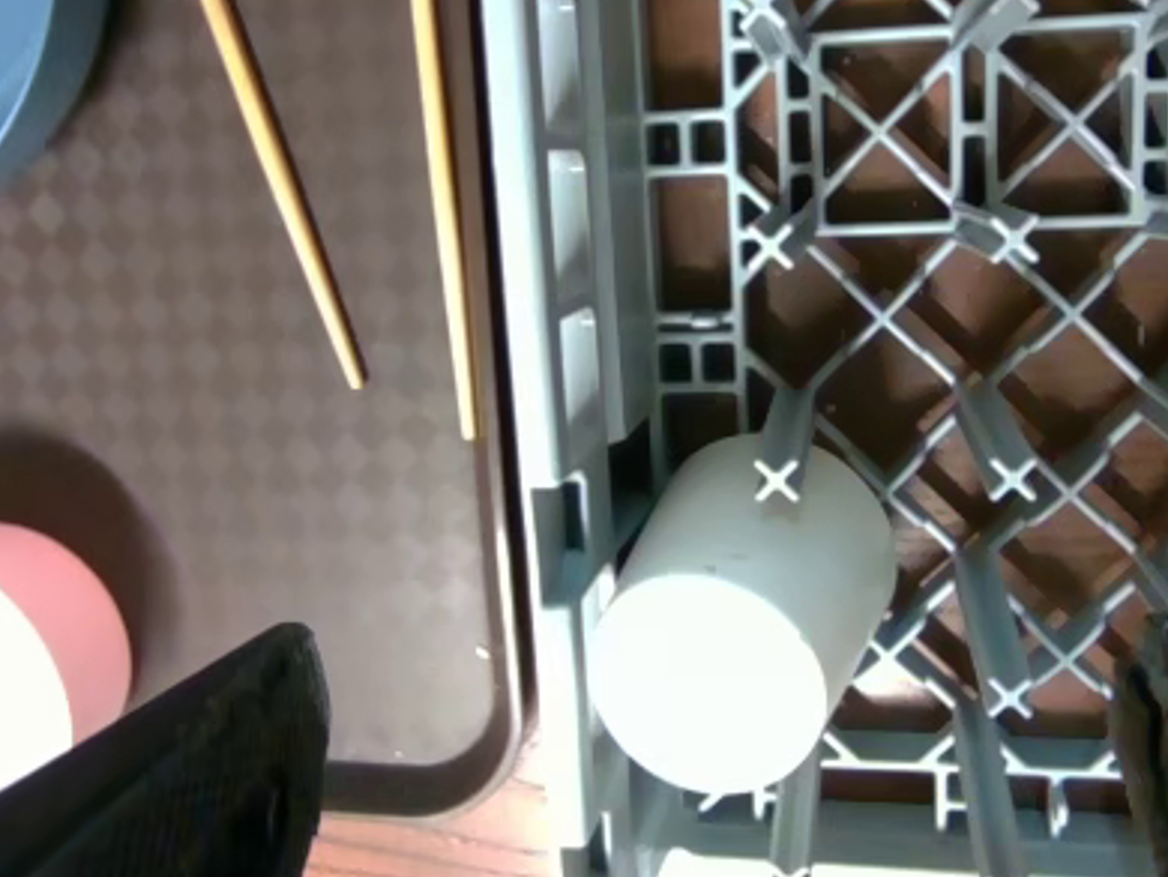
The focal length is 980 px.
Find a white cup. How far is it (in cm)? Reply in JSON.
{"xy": [732, 636], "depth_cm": 22.8}
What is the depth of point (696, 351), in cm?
30.4
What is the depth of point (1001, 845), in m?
0.268
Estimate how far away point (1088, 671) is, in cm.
30.6
